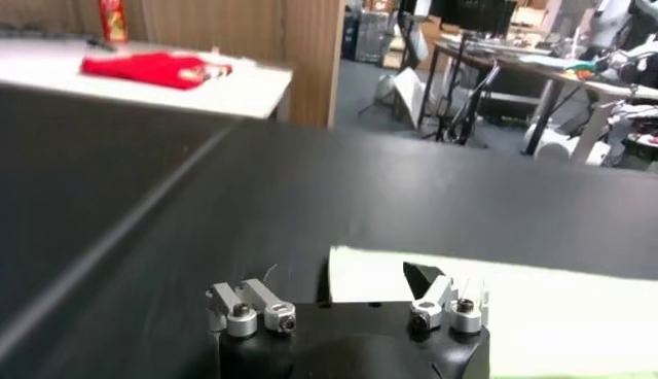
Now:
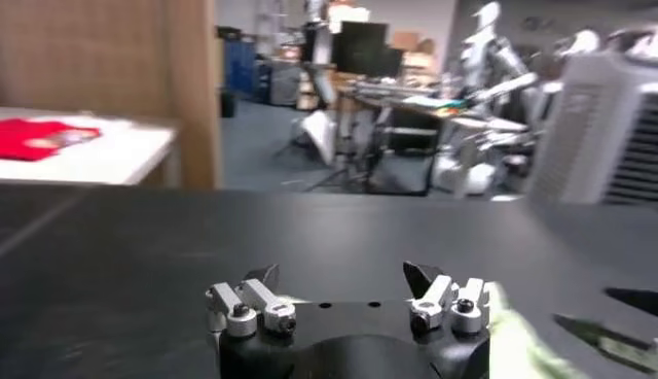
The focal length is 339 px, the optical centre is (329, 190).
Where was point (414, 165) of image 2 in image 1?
[509, 135]
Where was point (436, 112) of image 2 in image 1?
[563, 74]
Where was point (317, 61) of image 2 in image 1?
[416, 12]
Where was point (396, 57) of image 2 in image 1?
[509, 9]
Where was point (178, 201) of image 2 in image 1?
[327, 138]
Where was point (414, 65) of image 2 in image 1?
[521, 22]
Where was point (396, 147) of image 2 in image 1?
[487, 115]
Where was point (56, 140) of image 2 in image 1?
[201, 72]
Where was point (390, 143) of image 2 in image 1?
[480, 110]
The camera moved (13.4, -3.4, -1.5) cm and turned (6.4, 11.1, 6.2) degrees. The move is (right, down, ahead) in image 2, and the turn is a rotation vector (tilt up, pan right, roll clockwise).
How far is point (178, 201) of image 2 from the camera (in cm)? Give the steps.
Match in image 1: (327, 138)
Lens distortion: small
Corrected for the turn = (327, 138) rotated by (-6.4, -11.1, -6.2) degrees = (257, 180)
Shift in x = 257 - 178 = 79 px
Pixels from centre = 257 - 329 = -72 px
Depth = (focal length * move right - pixels from centre * move ahead) / shift = (339 * 13.4 - (-72) * (-1.5)) / 79 = (4542.6 - 108) / 79 = 4434.6 / 79 = 56.1 cm
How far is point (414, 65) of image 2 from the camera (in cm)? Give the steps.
Match in image 1: (521, 22)
Lens distortion: small
Corrected for the turn = (521, 22) rotated by (-6.4, -11.1, -6.2) degrees = (421, 64)
Shift in x = 421 - 414 = 7 px, too small to triangulate
Estimated depth ~ 685.3 cm
